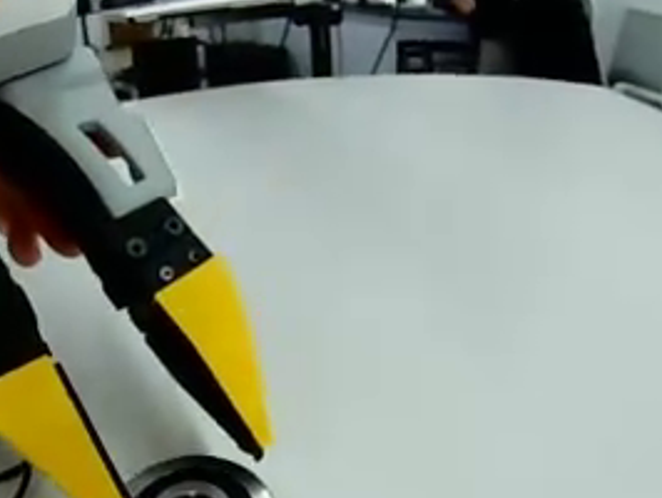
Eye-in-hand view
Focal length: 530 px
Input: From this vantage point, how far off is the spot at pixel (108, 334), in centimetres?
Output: About 19.1 centimetres.
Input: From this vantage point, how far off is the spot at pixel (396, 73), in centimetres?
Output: About 201.1 centimetres.
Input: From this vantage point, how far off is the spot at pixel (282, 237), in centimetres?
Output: About 27.2 centimetres.
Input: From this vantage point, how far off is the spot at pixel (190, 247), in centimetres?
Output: About 13.0 centimetres.
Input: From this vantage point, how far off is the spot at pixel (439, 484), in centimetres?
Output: About 14.8 centimetres.
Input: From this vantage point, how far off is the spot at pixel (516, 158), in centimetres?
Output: About 43.6 centimetres.
